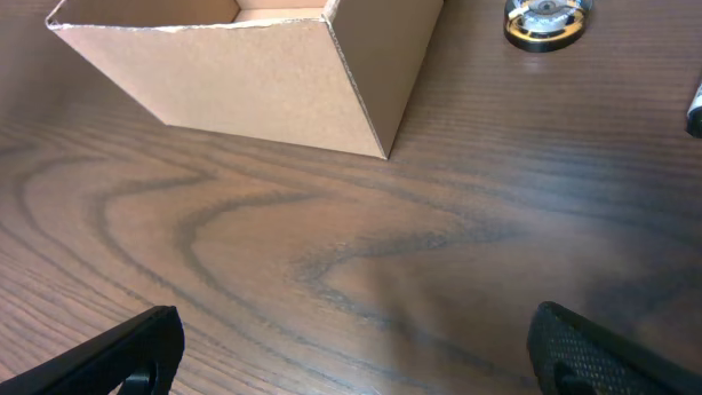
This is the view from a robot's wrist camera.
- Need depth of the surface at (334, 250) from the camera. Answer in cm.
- 20.4 cm.
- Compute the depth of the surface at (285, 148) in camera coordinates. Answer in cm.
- 24.7 cm from the camera.
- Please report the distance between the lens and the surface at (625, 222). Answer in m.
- Roughly 0.166 m from the viewpoint.
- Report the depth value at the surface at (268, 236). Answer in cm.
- The surface at (268, 236) sits about 22.1 cm away.
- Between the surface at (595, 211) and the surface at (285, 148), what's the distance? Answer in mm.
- roughly 179 mm
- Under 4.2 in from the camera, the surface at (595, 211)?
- No.
